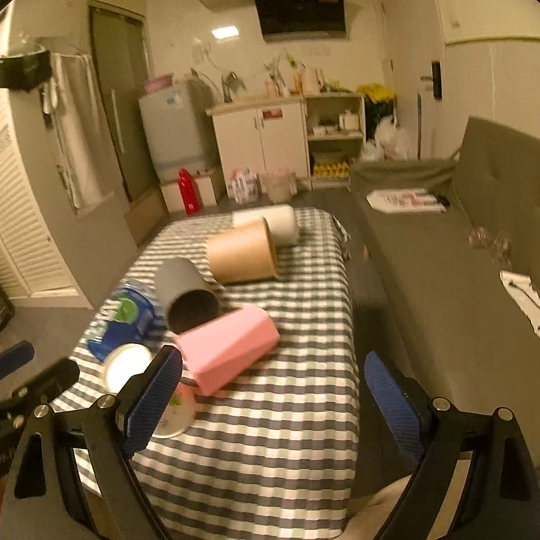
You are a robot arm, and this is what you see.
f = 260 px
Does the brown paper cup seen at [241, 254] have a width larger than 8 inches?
No.
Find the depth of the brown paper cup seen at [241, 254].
Approximately 13.2 inches.
